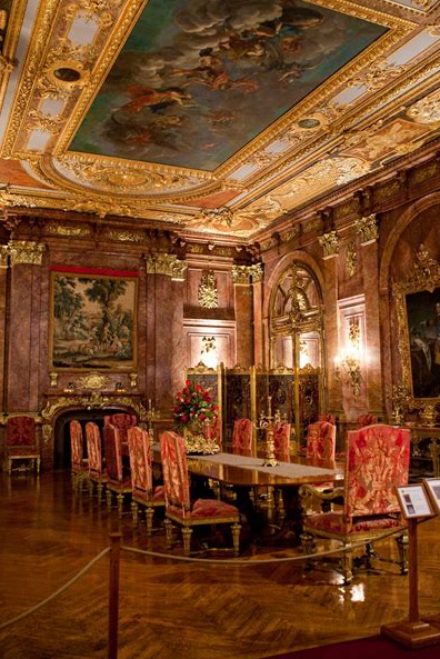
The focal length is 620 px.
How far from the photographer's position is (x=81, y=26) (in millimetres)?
6654

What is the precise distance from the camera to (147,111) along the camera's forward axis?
344 inches

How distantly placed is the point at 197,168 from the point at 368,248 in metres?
3.52

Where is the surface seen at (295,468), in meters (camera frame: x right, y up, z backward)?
(0.75, -1.39, -6.25)

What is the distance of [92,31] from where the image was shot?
6762 millimetres

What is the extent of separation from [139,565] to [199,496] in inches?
93.6

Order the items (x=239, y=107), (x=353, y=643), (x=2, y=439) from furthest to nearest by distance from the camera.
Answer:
(x=2, y=439) → (x=239, y=107) → (x=353, y=643)

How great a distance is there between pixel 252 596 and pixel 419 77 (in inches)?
261

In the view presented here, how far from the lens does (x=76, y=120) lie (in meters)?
8.98

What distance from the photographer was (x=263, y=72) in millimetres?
7729

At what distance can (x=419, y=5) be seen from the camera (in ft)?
20.9

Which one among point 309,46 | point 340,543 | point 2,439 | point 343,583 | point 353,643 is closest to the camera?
point 353,643

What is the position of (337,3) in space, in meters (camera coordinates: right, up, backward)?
(1.20, 3.34, -6.30)

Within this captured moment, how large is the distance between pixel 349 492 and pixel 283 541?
1.61m

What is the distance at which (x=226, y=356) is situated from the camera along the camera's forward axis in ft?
51.2

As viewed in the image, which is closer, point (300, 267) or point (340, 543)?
point (340, 543)

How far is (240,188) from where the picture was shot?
40.1ft

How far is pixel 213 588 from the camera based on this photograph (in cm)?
465

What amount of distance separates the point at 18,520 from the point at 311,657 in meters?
5.06

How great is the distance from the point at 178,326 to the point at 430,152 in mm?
7020

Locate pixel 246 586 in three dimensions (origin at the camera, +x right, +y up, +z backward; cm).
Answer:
(20, -191, -468)

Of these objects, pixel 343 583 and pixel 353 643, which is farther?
pixel 343 583

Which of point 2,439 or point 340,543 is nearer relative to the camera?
point 340,543
